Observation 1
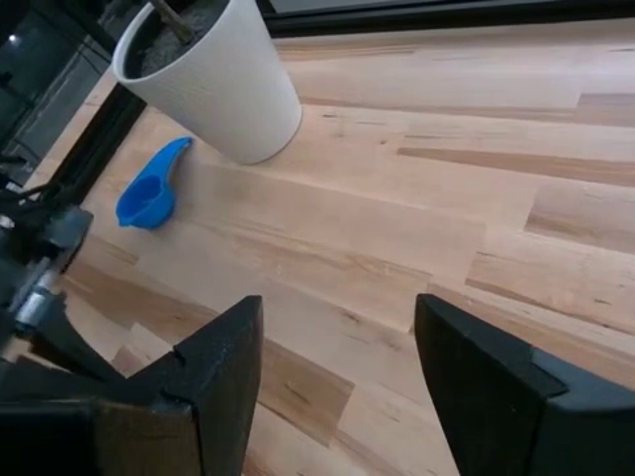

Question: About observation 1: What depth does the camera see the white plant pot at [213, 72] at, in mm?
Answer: about 326 mm

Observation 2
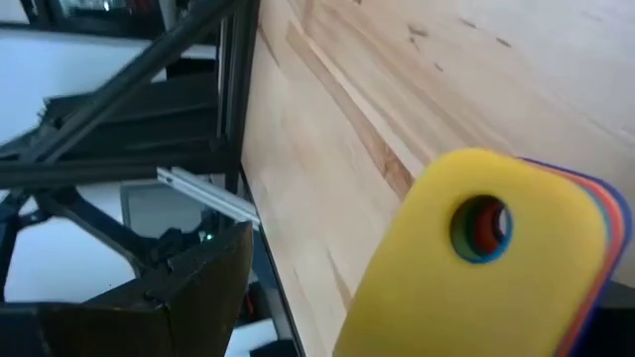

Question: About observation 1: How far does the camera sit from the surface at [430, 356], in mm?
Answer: about 96 mm

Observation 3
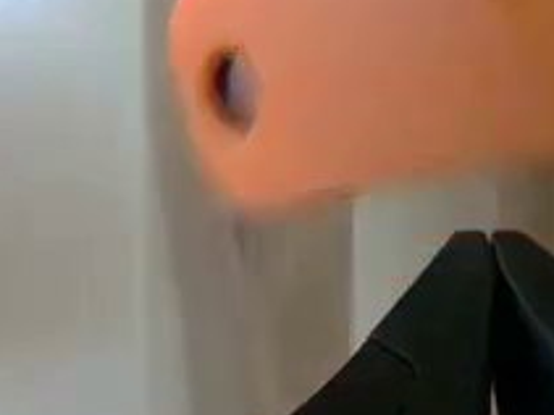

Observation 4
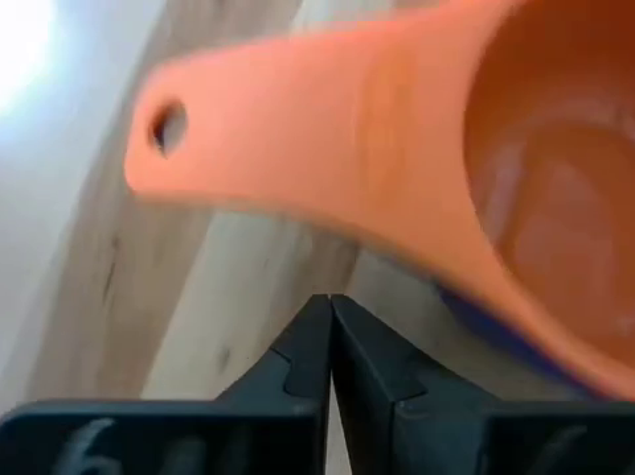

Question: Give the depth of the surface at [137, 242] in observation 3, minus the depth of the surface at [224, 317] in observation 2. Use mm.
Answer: 91 mm

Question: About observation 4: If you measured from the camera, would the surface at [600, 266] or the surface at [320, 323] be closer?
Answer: the surface at [320, 323]

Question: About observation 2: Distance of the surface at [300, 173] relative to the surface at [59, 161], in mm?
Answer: about 298 mm

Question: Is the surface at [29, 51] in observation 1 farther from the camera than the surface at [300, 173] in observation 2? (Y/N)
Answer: Y

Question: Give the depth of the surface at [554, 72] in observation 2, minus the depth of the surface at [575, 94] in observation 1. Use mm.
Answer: -221 mm

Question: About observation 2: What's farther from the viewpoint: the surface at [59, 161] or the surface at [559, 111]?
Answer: the surface at [59, 161]

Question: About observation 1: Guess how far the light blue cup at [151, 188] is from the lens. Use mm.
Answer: about 459 mm

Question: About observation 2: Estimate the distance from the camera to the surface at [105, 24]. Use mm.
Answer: about 2814 mm

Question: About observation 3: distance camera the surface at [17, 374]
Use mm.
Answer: about 196 mm

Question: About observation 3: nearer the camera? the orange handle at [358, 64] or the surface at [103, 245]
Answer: the orange handle at [358, 64]

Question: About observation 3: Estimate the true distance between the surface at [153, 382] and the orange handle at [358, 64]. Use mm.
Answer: about 107 mm

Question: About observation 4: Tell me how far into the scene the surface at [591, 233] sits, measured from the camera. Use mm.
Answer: about 116 mm

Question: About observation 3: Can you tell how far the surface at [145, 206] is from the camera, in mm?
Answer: about 172 mm

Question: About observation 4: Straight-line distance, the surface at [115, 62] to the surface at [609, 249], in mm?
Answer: about 157 mm

